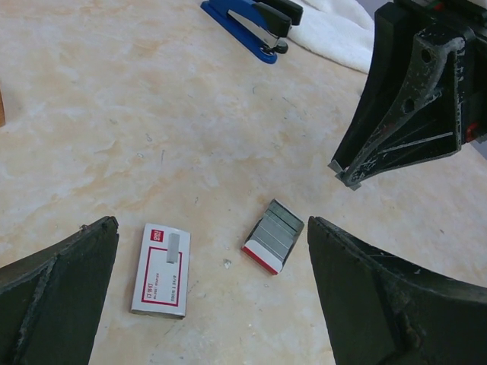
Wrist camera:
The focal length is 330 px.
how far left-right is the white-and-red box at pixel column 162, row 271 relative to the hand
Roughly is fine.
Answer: Best guess: 0.04 metres to the left.
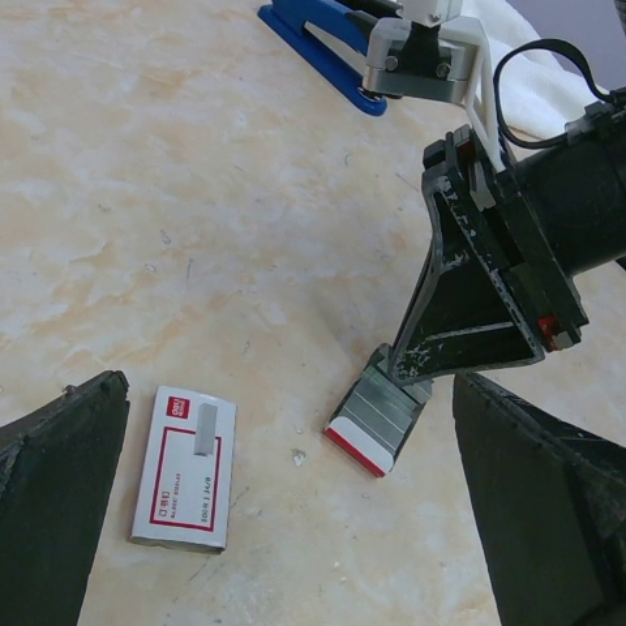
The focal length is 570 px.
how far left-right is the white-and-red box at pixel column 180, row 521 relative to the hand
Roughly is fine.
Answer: Best guess: 0.04 metres to the left.
